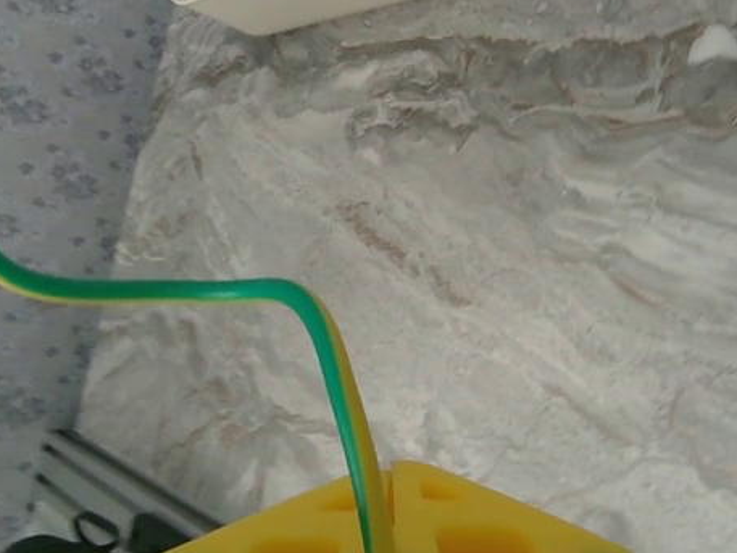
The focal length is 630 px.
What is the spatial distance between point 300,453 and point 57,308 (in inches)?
15.05

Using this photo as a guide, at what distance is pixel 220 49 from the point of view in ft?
1.824

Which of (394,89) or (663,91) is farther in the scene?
(394,89)

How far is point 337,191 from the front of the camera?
16.33 inches

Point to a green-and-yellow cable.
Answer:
(136, 287)

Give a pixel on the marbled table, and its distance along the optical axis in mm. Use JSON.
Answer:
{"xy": [587, 274], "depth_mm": 287}

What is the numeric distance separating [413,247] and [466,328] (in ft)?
0.199

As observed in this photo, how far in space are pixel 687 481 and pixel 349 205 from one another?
246mm

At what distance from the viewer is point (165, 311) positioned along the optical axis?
1.744ft

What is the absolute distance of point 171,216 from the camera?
55.7 centimetres

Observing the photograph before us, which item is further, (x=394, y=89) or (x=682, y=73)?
(x=394, y=89)

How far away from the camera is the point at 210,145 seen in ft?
1.755

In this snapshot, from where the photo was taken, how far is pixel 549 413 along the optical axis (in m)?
0.288

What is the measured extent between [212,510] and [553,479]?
260mm

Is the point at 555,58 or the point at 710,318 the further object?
the point at 555,58

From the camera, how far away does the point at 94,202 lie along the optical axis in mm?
665

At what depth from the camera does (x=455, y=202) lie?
347 mm

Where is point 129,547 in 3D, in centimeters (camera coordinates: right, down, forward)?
(-17.9, 20.4, 48.0)

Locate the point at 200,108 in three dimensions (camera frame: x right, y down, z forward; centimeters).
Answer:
(-14.9, -14.9, 55.8)
